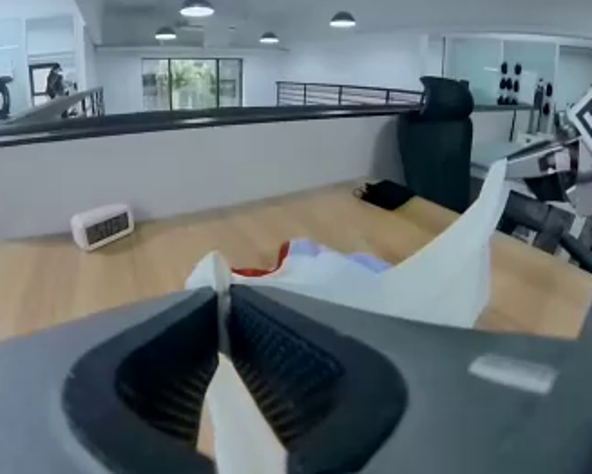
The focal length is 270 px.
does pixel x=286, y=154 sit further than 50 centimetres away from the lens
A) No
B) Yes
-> B) Yes
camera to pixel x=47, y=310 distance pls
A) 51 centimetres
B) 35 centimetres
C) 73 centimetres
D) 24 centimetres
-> B) 35 centimetres
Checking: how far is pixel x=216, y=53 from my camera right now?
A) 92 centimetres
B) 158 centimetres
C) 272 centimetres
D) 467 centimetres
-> D) 467 centimetres
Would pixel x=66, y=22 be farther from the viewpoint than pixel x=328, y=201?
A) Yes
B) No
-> A) Yes
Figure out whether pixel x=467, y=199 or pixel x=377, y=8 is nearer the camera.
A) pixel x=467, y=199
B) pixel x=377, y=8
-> A) pixel x=467, y=199
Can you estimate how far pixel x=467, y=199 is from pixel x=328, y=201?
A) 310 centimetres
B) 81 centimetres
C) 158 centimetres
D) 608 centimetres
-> B) 81 centimetres
